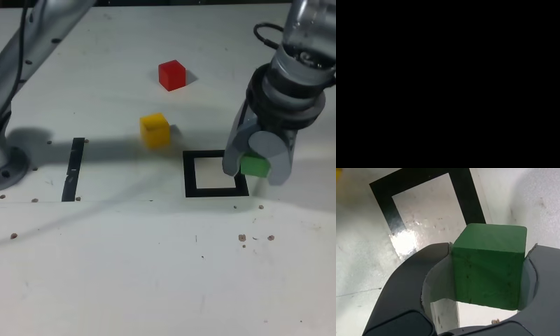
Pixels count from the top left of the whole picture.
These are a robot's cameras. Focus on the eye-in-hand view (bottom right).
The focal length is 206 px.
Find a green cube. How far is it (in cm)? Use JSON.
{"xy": [490, 267], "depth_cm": 10.5}
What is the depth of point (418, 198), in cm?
19.2
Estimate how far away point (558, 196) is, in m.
0.161
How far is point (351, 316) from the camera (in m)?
0.294
